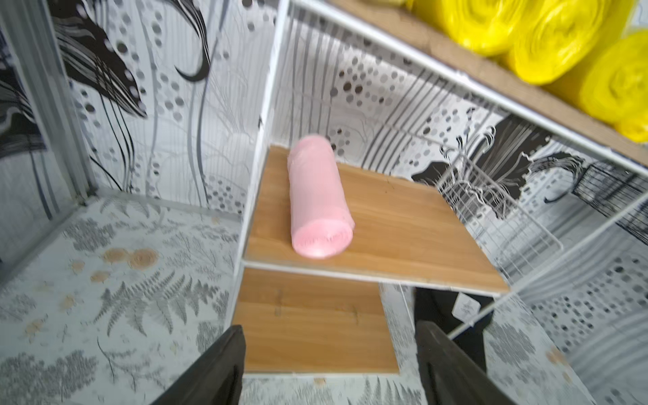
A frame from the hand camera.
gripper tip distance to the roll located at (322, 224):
0.105 meters
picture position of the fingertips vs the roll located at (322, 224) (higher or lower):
lower
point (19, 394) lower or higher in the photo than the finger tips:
lower
